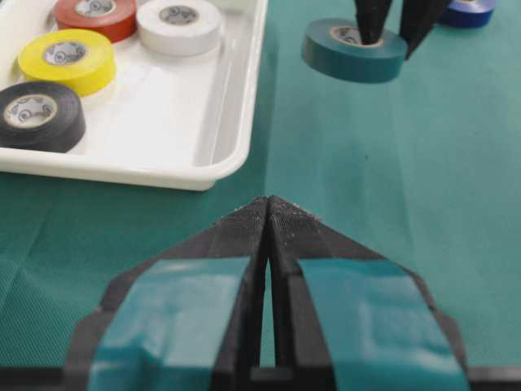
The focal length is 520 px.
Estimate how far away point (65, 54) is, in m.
0.416
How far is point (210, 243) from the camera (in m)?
0.090
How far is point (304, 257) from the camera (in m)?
0.083
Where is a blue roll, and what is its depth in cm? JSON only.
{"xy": [467, 14], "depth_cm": 53.1}
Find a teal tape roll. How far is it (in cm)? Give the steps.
Position in the image: (334, 50)
Opposite edges: (304, 39), (401, 64)
Size in pixels = sqrt((401 - 304)^2 + (64 - 39)^2) = 100 px
Physical size ≈ 6.1 cm
Depth = focal length * physical size / size in pixels = 520 * 6.1 / 100 = 31.7 cm
